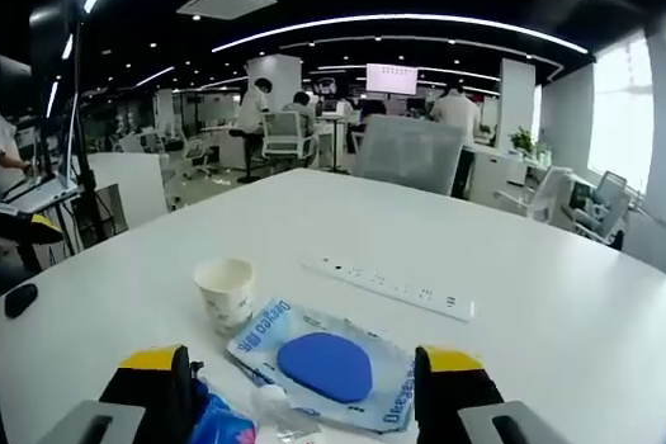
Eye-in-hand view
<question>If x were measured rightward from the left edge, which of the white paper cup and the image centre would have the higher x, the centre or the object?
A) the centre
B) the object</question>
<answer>A) the centre</answer>
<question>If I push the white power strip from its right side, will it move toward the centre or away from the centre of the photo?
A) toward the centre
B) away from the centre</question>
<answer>A) toward the centre</answer>
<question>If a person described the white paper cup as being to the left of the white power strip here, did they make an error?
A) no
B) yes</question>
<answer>A) no</answer>
